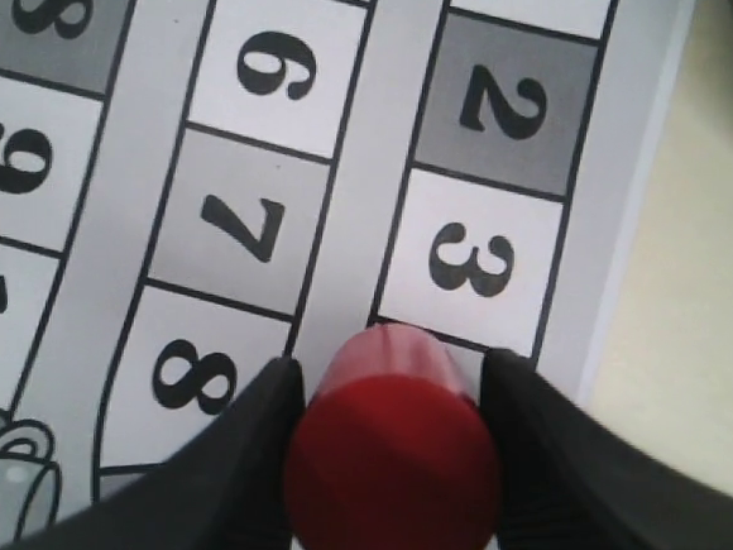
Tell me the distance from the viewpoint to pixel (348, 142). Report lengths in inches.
The camera is 7.0in from pixel (348, 142).
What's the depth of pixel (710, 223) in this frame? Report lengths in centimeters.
The camera is 17.5cm from pixel (710, 223).
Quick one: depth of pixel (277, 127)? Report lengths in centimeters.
Estimated at 17.9cm.
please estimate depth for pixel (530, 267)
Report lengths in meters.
Somewhere near 0.176m.
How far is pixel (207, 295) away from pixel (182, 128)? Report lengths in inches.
Straight line: 1.9in.
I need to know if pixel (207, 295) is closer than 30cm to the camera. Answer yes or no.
yes
